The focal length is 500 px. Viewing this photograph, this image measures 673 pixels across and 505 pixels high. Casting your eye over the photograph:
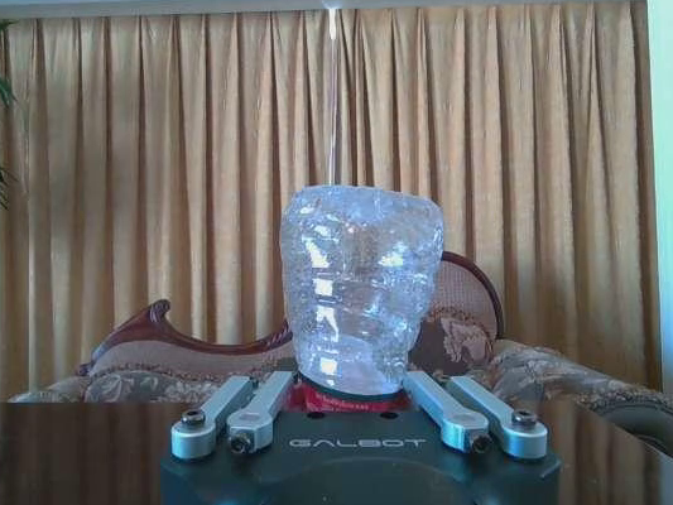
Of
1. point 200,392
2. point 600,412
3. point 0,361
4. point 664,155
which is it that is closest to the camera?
point 600,412

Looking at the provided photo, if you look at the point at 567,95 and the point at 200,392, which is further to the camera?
the point at 567,95

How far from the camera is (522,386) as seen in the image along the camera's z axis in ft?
3.846

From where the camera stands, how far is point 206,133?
2.538m

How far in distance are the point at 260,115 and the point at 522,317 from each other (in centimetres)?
169.5

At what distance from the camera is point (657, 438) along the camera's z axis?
3.610ft

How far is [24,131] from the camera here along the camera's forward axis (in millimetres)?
2516

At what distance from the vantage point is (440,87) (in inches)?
102.33

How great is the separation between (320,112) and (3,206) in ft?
5.653

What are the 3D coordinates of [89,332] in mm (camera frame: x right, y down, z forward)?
(-1298, 421, 2532)

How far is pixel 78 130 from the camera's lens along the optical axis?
2.528 metres

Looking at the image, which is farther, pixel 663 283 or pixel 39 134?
pixel 39 134

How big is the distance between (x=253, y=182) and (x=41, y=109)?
119.0cm

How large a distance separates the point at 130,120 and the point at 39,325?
3.817 ft

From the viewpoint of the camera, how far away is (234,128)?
99.57 inches

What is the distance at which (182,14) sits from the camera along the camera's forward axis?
2.550 meters

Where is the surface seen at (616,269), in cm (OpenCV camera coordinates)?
(143.2, 8.7, 256.7)
